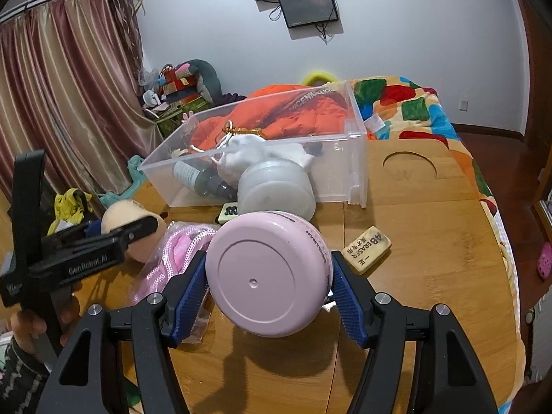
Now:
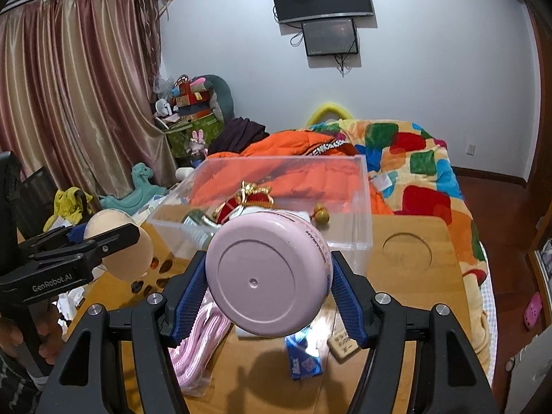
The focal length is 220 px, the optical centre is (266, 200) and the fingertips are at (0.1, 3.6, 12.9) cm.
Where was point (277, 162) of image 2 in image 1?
[266, 110]
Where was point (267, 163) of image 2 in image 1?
[255, 112]
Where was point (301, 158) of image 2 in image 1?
[290, 105]
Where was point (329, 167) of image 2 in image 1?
[319, 112]
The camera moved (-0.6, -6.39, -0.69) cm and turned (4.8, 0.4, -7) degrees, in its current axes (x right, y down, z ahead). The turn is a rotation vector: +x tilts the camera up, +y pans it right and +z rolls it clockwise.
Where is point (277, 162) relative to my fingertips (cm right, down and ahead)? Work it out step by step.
Match in image 1: (266, 110)
Lens distortion: too large to triangulate
Depth: about 31.9 cm
Right of the camera: about 1.7 cm
Down from the camera: about -5.7 cm
Offset = (right, down, depth) - fingertips = (1.7, -5.7, 31.9) - (0.1, 3.6, 12.9) = (1.6, -9.3, 19.0) cm
Would closing now pinch that exact spot? no
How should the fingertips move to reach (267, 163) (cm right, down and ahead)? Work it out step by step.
Match in image 1: (255, 112)
Lens distortion: too large to triangulate
Depth: about 32.7 cm
Right of the camera = (x - centre x) * depth / focal length = (267 - 266) * 32.7 / 220 = 0.1 cm
Down from the camera = (y - centre y) * depth / focal length = (163 - 200) * 32.7 / 220 = -5.5 cm
Offset = (right, down, depth) - fingertips = (0.1, -5.5, 32.7) - (0.1, 3.6, 12.9) = (0.0, -9.1, 19.8) cm
Would closing now pinch that exact spot? no
